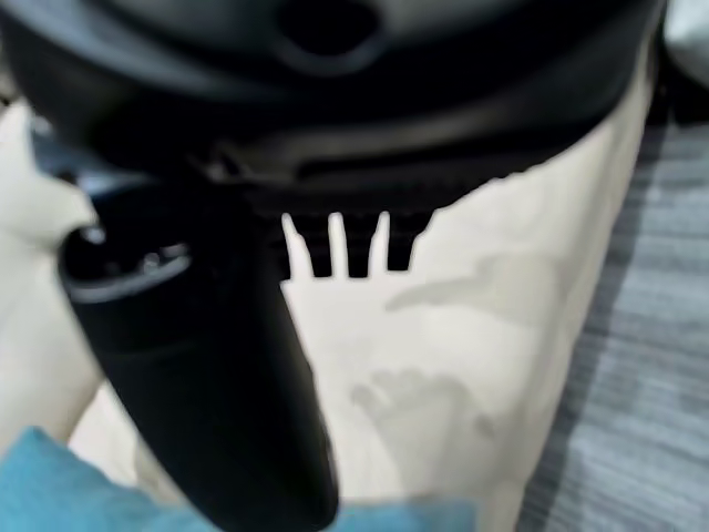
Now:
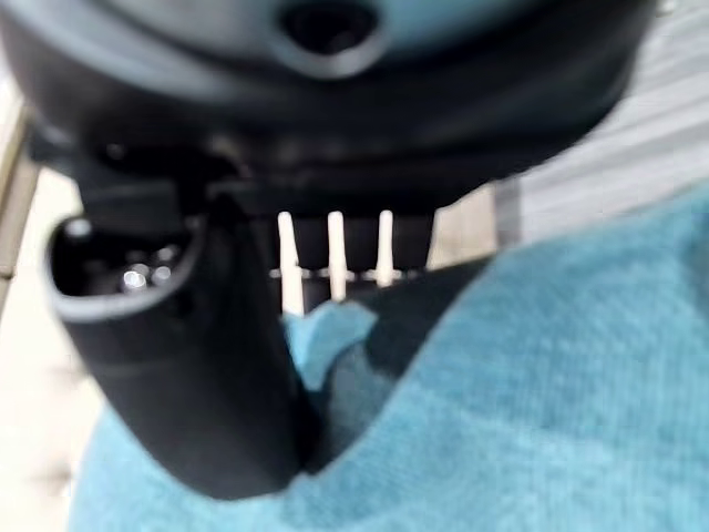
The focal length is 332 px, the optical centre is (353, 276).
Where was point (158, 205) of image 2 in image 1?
moved
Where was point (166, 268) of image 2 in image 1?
moved
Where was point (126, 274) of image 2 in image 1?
moved
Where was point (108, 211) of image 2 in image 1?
moved
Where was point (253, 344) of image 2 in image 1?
on the gripper
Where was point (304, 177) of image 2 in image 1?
on the gripper
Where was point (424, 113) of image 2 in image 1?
on the gripper
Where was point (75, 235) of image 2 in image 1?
on the gripper
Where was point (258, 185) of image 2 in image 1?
on the gripper
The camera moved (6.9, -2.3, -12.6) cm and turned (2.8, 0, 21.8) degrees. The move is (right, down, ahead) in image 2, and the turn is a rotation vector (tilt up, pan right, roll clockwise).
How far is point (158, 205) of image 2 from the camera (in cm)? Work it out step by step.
In image 1: it moved, so can't triangulate
Estimated depth: about 5.9 cm
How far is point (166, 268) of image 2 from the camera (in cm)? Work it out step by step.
In image 1: it moved, so can't triangulate
Estimated depth: about 6.1 cm
